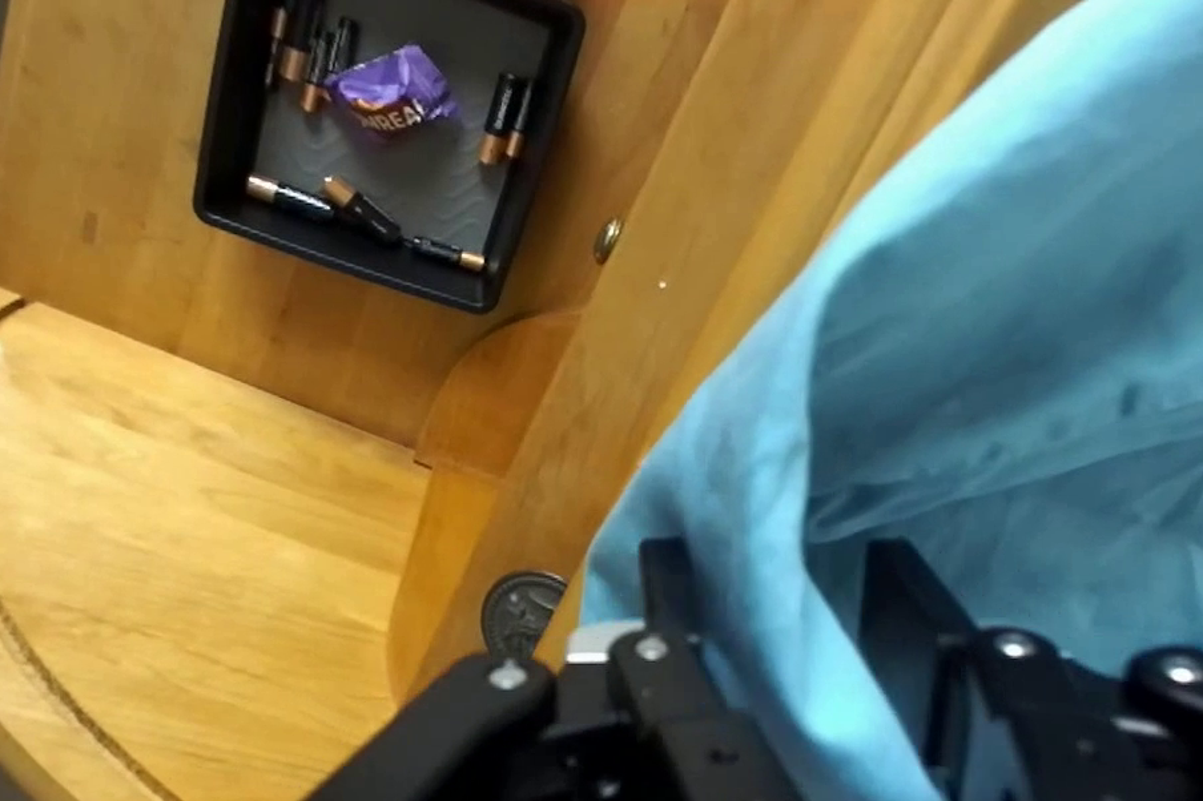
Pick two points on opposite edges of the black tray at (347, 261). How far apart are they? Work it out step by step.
Real size ~ 17.8 cm
Edges: (212, 68), (544, 165)
Size in pixels = sqrt((544 - 212)**2 + (165 - 68)**2) = 346 px
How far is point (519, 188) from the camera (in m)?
0.560
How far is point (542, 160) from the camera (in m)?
0.545
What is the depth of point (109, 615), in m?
0.404
